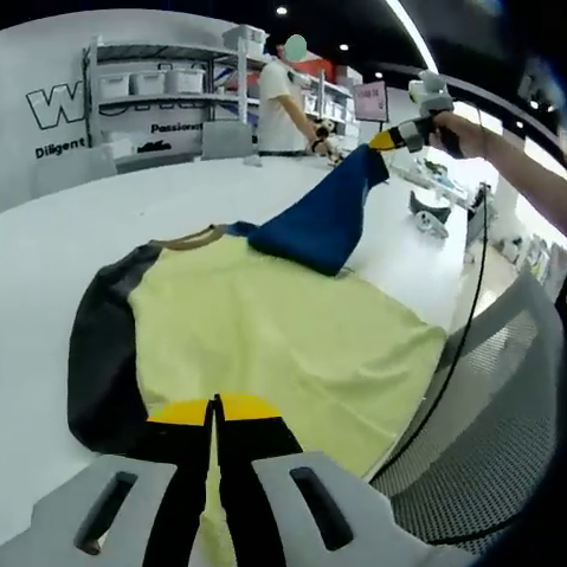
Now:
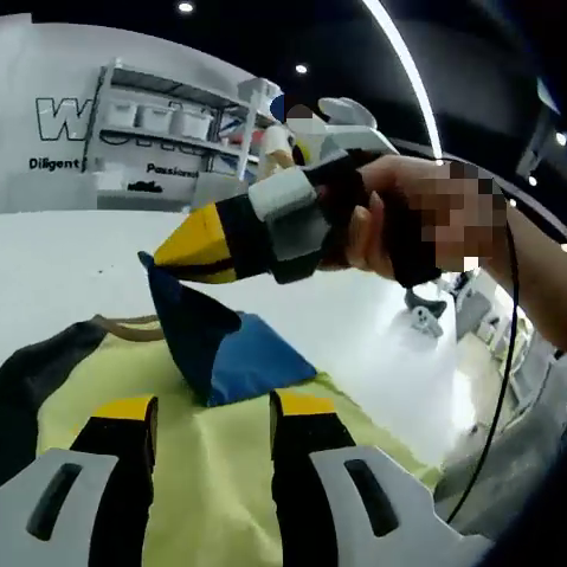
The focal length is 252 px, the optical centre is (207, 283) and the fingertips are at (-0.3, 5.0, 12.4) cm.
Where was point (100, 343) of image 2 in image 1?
[158, 256]
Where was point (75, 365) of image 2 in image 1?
[144, 271]
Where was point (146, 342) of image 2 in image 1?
[195, 248]
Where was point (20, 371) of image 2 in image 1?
[106, 282]
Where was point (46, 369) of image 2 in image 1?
[123, 279]
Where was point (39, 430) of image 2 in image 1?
[133, 307]
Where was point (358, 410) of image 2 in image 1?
[370, 285]
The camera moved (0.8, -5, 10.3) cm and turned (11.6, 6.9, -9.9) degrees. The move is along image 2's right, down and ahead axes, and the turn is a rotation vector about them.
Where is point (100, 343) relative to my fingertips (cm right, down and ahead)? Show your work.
Match in image 1: (158, 256)
Lens distortion: too large to triangulate
Estimated depth ~ 25.9 cm
Right of the camera ~ -12.0 cm
Down from the camera ~ 6.8 cm
From the fingertips = (right, down, depth) - fingertips = (-12.0, 6.8, 25.9) - (-0.3, 5.0, 12.4) = (-11.7, 1.8, 13.5) cm
If I closed now, would that point be between the fingertips? no
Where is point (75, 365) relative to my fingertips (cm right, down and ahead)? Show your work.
Match in image 1: (144, 271)
Lens distortion: too large to triangulate
Estimated depth ~ 22.1 cm
Right of the camera ~ -13.4 cm
Down from the camera ~ 8.3 cm
From the fingertips = (right, down, depth) - fingertips = (-13.4, 8.3, 22.1) - (-0.3, 5.0, 12.4) = (-13.1, 3.3, 9.7) cm
If I closed now, would that point be between the fingertips? no
